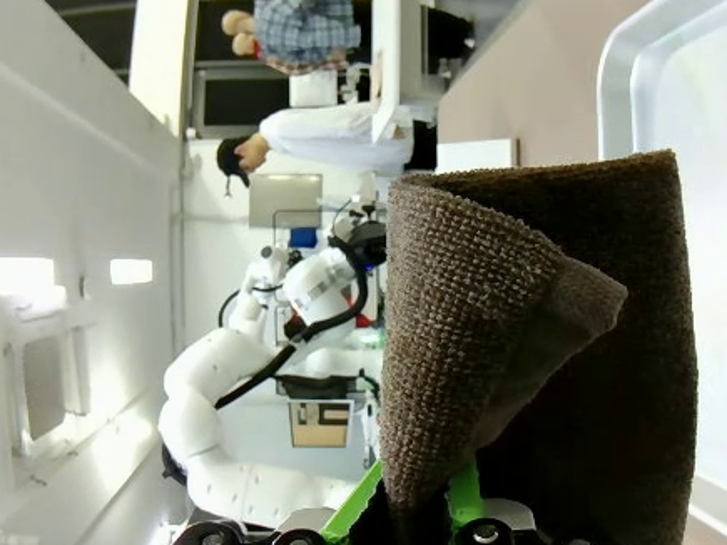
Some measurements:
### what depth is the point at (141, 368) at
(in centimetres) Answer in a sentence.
The distance from the camera to the point at (141, 368) is 465.9 centimetres.

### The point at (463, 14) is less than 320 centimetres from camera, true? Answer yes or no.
no

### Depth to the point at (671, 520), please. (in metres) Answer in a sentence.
From the lens, the point at (671, 520) is about 0.140 metres away.

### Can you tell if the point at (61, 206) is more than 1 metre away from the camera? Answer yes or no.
yes

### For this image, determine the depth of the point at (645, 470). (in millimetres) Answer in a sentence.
In this image, the depth of the point at (645, 470) is roughly 138 millimetres.

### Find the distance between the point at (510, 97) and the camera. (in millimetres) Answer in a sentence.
The distance between the lens and the point at (510, 97) is 787 millimetres.

